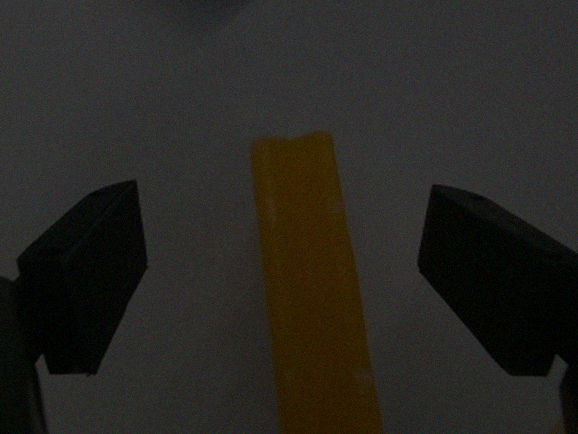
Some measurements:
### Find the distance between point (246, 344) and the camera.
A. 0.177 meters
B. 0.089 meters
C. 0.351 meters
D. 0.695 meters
A

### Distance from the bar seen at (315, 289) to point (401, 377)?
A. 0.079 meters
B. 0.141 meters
A

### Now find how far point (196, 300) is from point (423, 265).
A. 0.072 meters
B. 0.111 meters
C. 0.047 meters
B

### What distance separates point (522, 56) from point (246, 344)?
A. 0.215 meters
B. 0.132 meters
A

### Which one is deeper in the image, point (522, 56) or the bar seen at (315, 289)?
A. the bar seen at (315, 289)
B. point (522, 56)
B

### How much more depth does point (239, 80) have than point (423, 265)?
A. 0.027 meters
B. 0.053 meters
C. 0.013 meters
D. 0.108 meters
D

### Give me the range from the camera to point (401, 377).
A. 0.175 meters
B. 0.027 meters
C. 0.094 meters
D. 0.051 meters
A

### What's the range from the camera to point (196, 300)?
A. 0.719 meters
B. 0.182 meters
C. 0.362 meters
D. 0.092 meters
B

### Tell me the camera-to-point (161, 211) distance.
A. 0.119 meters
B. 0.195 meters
B

